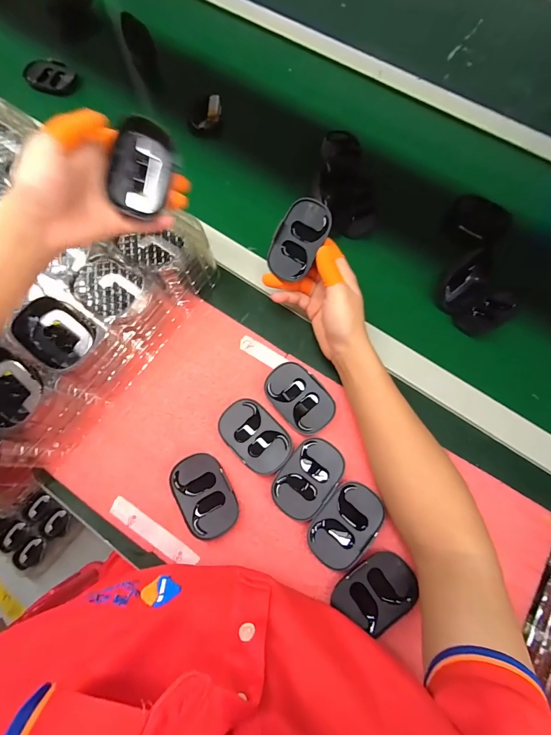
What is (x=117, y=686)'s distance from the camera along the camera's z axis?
0.180 metres

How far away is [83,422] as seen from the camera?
0.388m

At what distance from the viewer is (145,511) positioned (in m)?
0.378

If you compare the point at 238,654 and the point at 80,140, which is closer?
the point at 238,654

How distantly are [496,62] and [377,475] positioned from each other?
30.54 inches

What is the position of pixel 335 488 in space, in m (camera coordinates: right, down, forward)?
(0.066, 0.133, 0.372)

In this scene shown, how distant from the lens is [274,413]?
396 mm

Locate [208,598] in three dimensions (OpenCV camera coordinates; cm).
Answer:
(-5.0, 17.3, 25.5)

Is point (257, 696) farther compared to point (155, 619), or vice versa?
point (155, 619)

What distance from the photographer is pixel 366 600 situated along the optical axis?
0.341m

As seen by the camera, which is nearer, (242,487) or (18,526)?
(242,487)

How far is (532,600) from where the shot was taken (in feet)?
1.142

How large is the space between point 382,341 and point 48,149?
39.9 centimetres

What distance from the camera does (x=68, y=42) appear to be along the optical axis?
64.0cm

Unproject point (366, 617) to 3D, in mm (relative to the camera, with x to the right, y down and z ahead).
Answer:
(90, 247, 337)

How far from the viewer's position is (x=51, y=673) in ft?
0.554

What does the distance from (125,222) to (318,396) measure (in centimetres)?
27.7

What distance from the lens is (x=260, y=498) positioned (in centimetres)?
37.7

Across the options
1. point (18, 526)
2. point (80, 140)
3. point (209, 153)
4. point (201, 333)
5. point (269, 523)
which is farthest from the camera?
point (18, 526)

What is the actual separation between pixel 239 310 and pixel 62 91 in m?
0.515

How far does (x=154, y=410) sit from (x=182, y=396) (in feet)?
0.120

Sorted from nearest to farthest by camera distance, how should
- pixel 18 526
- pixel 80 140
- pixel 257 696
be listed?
pixel 257 696 → pixel 80 140 → pixel 18 526

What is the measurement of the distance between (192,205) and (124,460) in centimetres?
46.4
